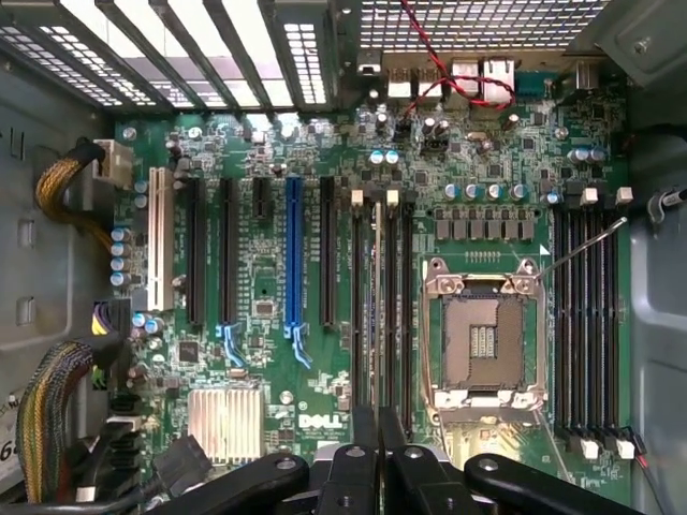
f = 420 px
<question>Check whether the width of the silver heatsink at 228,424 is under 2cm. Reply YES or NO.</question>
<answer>NO.</answer>
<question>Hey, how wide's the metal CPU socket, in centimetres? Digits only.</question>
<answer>4.9</answer>
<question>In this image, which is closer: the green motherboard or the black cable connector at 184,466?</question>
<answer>black cable connector</answer>
